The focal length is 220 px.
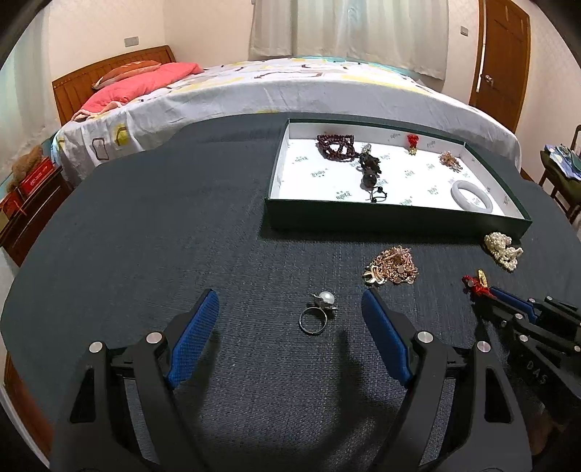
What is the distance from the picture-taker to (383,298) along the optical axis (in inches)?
5.86

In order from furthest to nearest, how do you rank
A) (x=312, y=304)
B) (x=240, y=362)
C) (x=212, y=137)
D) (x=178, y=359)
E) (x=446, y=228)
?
(x=212, y=137)
(x=446, y=228)
(x=312, y=304)
(x=240, y=362)
(x=178, y=359)

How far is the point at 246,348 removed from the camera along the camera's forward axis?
0.13 m

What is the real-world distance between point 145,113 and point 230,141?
467mm

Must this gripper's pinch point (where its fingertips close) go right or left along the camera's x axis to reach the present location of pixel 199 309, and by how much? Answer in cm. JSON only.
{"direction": "left", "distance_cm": 4.2}

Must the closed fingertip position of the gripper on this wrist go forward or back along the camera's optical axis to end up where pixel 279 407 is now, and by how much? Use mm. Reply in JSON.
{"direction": "back", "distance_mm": 29}

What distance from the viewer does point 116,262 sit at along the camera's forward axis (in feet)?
0.57

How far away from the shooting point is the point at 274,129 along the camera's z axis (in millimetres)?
391

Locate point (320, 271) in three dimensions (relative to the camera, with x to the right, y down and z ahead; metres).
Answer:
(0.022, 0.028, 0.167)

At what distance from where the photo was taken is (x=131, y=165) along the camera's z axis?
32.2 centimetres

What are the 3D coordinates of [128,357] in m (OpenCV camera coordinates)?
(-0.064, 0.048, 0.061)

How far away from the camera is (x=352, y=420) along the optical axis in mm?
93

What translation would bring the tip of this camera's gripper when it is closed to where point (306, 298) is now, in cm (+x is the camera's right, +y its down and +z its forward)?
(1.1, 1.0, 2.2)

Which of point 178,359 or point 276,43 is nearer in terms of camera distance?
point 178,359

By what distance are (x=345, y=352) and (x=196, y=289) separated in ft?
0.38

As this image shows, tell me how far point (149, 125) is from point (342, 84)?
58.8 centimetres

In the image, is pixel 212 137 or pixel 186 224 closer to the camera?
pixel 186 224

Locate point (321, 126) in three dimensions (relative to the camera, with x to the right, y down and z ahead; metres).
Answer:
(0.047, -0.166, 0.313)

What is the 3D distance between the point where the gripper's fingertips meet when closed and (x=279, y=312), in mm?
25

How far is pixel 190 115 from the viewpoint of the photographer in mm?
527

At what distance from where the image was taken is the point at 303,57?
135.4 cm

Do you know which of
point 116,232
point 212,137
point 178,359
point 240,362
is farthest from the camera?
point 212,137

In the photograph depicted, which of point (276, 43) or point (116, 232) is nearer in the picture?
point (116, 232)

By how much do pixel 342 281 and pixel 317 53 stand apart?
1.86 meters

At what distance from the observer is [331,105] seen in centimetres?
47.7

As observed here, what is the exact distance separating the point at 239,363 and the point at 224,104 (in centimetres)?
59.7

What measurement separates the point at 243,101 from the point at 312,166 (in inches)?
15.08
